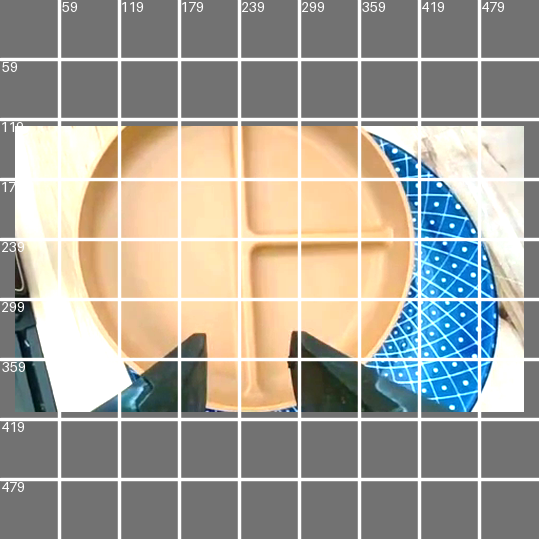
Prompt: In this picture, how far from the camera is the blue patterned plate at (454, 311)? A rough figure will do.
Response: 20 centimetres.

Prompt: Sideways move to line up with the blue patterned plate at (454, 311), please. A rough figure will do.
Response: 12 centimetres to the right.

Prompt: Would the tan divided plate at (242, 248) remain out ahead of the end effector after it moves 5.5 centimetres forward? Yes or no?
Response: Yes.

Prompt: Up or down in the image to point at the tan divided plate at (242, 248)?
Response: Up.

